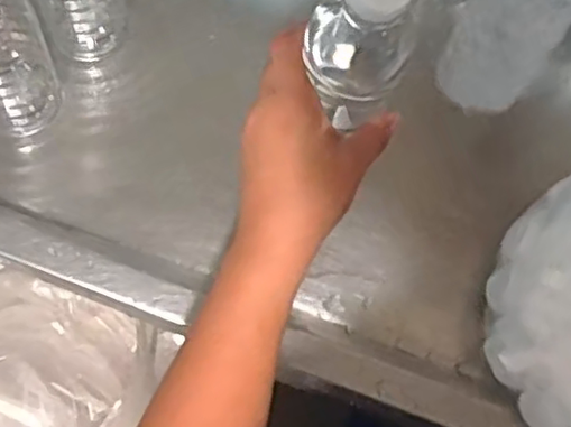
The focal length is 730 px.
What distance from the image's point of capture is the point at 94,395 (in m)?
0.635

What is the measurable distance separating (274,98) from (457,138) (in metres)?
0.212

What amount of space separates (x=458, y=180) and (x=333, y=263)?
0.116m

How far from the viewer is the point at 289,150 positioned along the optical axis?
0.400 meters

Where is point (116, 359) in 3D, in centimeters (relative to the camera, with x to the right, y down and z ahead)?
(-15.5, 13.2, 66.1)

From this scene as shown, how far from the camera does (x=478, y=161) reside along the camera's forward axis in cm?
56.7

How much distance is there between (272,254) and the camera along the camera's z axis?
0.391m

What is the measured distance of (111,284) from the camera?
0.488 meters

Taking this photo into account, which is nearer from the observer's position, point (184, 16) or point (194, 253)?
point (194, 253)

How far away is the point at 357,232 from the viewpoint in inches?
20.80

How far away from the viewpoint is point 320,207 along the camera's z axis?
40.7cm

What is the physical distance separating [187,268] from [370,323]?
0.130 metres

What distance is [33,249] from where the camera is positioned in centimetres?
48.8

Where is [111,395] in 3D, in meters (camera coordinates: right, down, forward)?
(-0.153, 0.159, 0.640)

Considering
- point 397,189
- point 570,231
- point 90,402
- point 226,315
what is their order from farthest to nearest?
1. point 90,402
2. point 397,189
3. point 570,231
4. point 226,315

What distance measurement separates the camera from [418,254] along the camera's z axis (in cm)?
52.9

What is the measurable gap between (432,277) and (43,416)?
1.285 ft

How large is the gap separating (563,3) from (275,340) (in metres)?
0.286

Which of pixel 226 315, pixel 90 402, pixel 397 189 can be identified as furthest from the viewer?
pixel 90 402

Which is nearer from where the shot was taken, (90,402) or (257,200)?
(257,200)

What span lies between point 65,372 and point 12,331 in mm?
63

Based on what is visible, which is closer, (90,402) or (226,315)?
(226,315)

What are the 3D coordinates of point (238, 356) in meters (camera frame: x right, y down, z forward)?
(-0.024, 0.072, 0.372)
